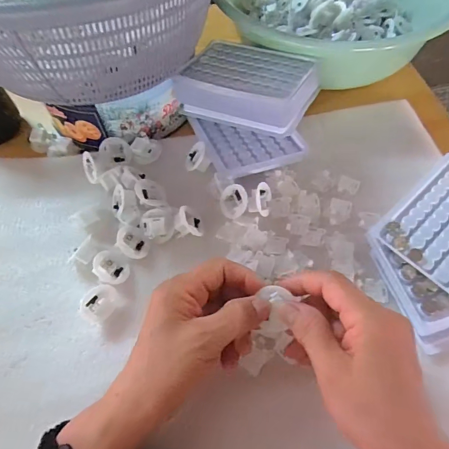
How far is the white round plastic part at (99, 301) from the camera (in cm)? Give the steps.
Endpoints: (82, 316), (116, 289)
Physical size ≈ 3.7 cm
Size in the image = sqrt((116 - 82)^2 + (316 - 289)^2) = 43 px
Focal length ≈ 370 px
Depth = focal length * physical size / size in the image = 370 * 3.7 / 43 = 31.8 cm
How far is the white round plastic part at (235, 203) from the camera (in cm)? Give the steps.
Endpoints: (234, 183), (234, 219)
Physical size ≈ 3.5 cm
Size in the image = 219 - 183 = 36 px
Depth = focal length * physical size / size in the image = 370 * 3.5 / 36 = 36.0 cm
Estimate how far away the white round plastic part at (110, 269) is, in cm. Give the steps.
Endpoints: (92, 270), (130, 270)
Physical size ≈ 3.4 cm
Size in the image = 130 - 92 = 38 px
Depth = focal length * physical size / size in the image = 370 * 3.4 / 38 = 33.1 cm
